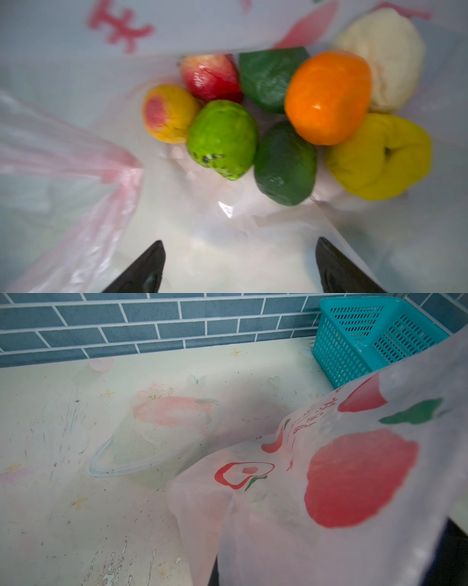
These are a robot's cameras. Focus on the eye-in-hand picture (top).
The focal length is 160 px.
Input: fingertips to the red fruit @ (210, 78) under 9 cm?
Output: no
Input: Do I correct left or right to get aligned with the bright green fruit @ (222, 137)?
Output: Looks like left.
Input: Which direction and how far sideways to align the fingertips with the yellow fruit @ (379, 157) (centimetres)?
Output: About 10.7 cm right, I think.
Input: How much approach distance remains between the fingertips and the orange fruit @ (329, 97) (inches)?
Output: Still 1.6 in.
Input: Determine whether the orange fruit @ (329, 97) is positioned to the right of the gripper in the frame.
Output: yes
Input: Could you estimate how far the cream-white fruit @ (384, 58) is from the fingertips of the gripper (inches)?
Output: Approximately 6.1 in.
